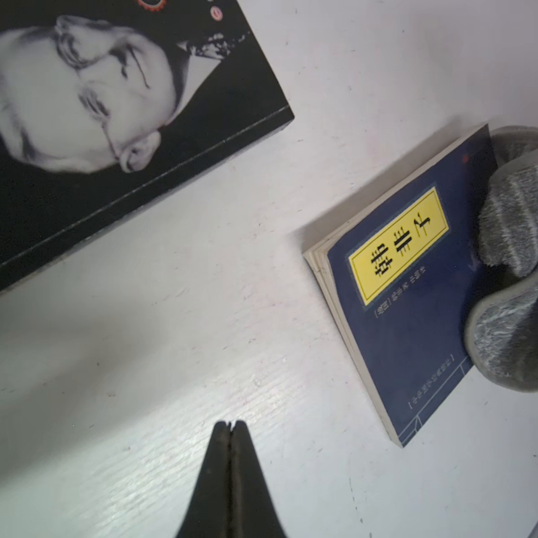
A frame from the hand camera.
Panning which way, right or left, would carry the grey cloth @ (x=528, y=326) out of view before it ever reaches the centre?
Left.

From which side should air be blown at the blue book @ (x=403, y=277) to move it away from the photo's middle, left or right?
Left.

Counting pixel rows from the top of the image, which of the blue book @ (x=403, y=277) or the glossy black softcover book @ (x=2, y=122) has the lower row index?
The glossy black softcover book.

A horizontal line sweeps up the photo from the bottom edge. Which of the glossy black softcover book @ (x=2, y=122) or the blue book @ (x=403, y=277) does it touch first?
The blue book.

Does reaching the blue book @ (x=403, y=277) with the camera take a longer move than reaching the glossy black softcover book @ (x=2, y=122)?
Yes.

If the blue book @ (x=403, y=277) tows the glossy black softcover book @ (x=2, y=122) behind it, which way is the pair heading in the image, right or left?
Right.

